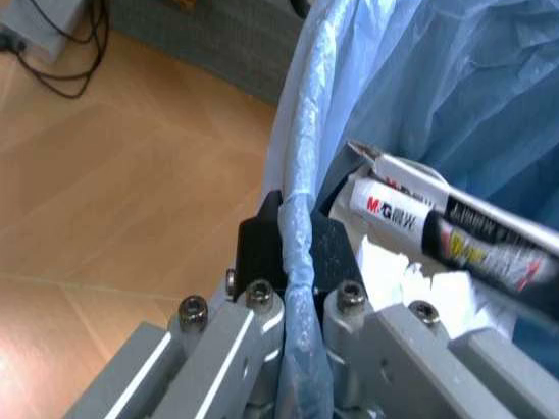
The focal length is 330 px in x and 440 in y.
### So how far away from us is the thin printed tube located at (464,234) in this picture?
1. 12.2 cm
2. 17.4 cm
2. 17.4 cm

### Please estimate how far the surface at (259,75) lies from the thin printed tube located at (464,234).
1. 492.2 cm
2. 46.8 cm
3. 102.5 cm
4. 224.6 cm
3. 102.5 cm

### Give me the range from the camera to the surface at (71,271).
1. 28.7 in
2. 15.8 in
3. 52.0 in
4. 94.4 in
1. 28.7 in

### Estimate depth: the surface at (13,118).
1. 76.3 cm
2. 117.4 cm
1. 76.3 cm

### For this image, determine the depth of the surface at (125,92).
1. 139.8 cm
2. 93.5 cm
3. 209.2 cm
2. 93.5 cm

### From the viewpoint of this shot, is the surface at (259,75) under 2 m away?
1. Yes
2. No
1. Yes

